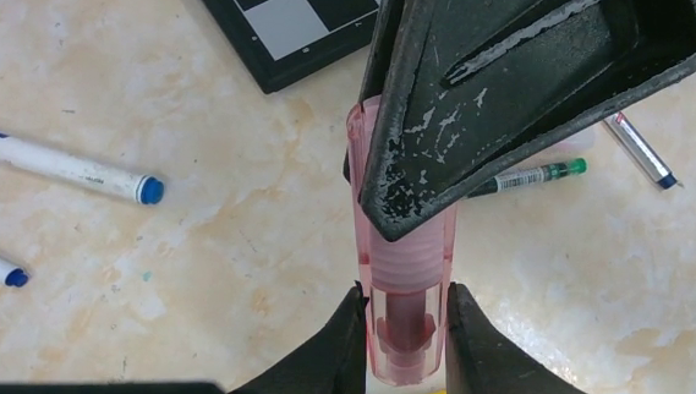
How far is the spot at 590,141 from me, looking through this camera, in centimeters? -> About 31.5 cm
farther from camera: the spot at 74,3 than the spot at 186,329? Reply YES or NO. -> YES
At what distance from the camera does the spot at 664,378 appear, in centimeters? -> About 27.4 cm
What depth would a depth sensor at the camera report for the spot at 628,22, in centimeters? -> About 11.1 cm
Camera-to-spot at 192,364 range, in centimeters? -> About 27.3 cm
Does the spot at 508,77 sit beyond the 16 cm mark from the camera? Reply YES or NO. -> NO
